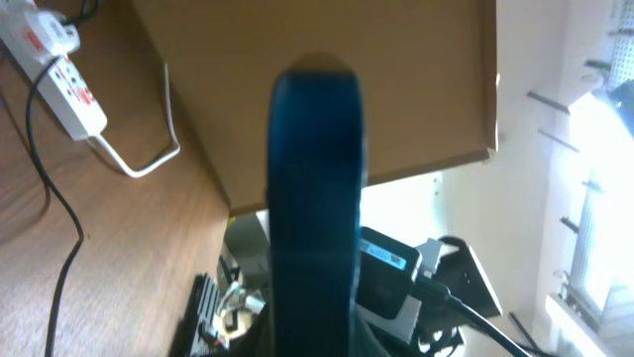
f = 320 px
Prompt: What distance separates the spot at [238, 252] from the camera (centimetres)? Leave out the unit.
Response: 256.8

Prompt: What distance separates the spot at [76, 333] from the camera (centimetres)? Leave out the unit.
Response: 35.1

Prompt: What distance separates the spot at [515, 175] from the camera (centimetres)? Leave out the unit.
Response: 277.1

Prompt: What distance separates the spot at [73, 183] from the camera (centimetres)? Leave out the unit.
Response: 40.5

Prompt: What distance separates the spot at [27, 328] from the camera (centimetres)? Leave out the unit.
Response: 30.3

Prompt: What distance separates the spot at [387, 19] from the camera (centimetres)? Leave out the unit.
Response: 72.9

